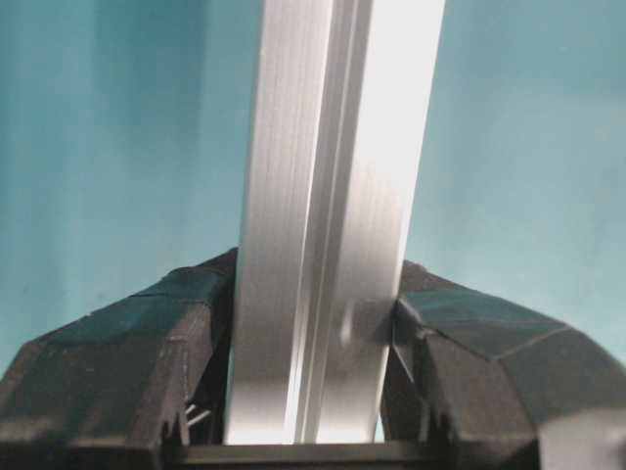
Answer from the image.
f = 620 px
* **the rail seen at (x=333, y=196) depth from viewpoint (centimeters):** 10.9
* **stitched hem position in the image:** not in frame
